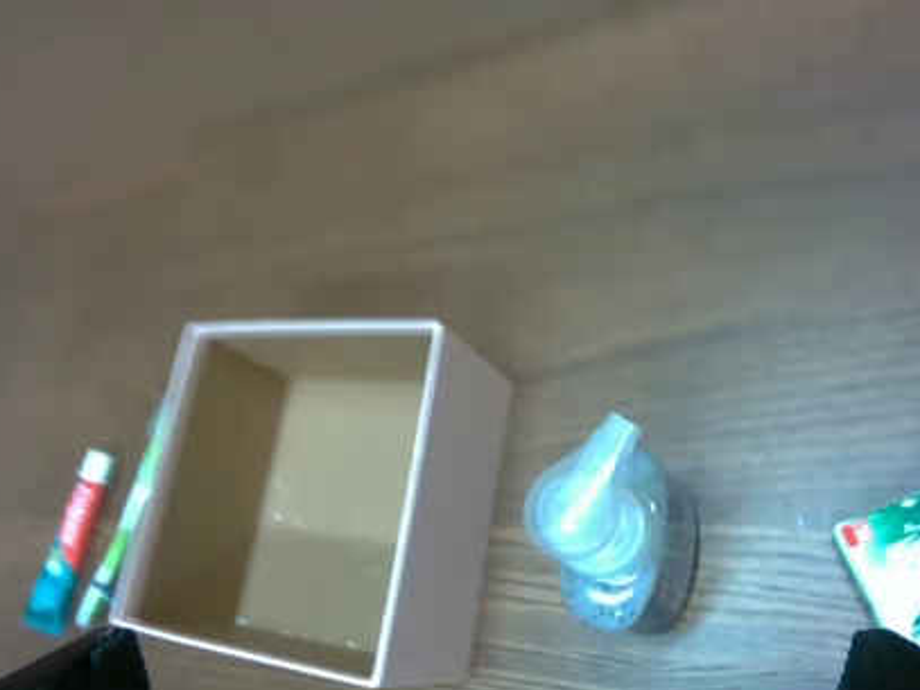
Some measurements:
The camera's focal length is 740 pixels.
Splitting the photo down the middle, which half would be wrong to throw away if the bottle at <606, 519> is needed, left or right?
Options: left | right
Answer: right
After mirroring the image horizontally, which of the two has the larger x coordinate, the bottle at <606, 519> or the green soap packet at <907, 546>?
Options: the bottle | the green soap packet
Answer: the bottle
